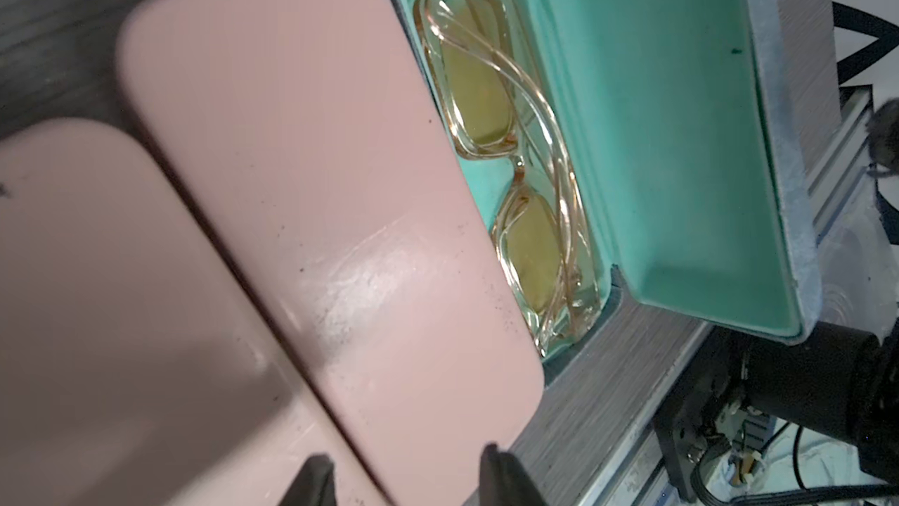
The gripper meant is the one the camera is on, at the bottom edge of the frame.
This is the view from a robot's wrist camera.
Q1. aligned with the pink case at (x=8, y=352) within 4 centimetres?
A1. No.

